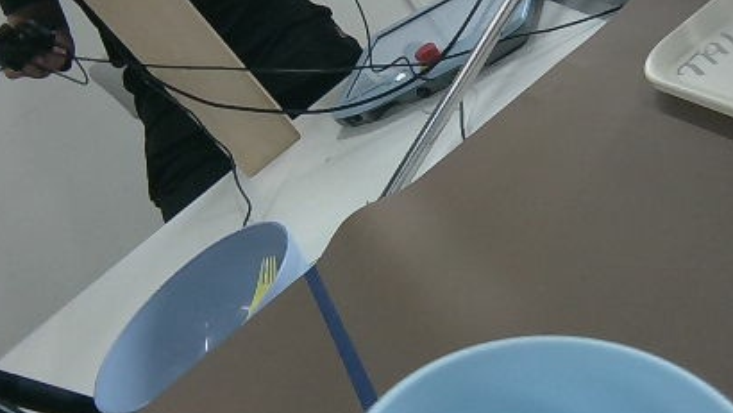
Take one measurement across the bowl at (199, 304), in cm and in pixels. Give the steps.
Physical size ≈ 19.3 cm
Opposite edges: (95, 396), (287, 232)
Size in pixels = sqrt((287 - 95)^2 + (396 - 232)^2) = 253 px
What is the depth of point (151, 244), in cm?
117.2
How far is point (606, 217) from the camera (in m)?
0.437
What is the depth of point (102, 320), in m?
1.051
